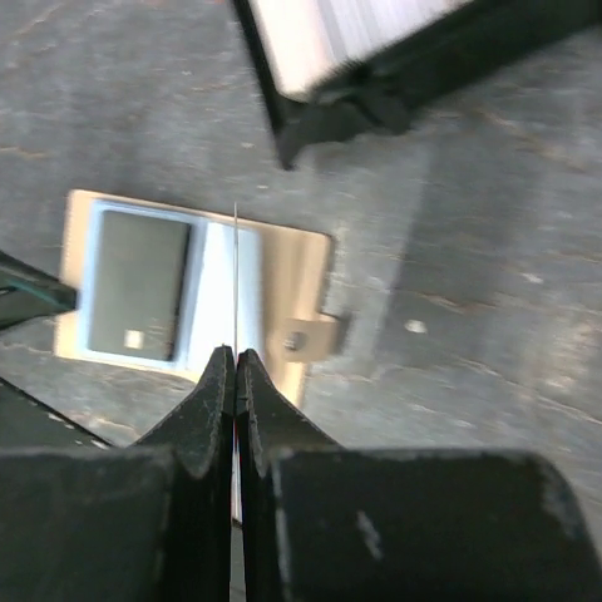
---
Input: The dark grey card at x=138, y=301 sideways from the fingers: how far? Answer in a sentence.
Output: The lateral move that lines the hand up with the dark grey card at x=138, y=301 is 58 millimeters left.
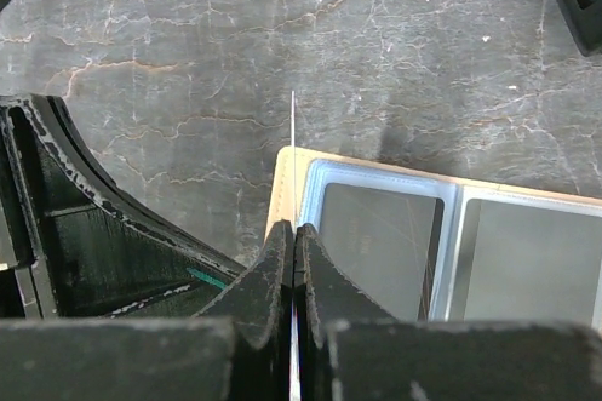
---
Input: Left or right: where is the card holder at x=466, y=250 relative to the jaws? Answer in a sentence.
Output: Horizontally, the card holder at x=466, y=250 is offset from the gripper to the right.
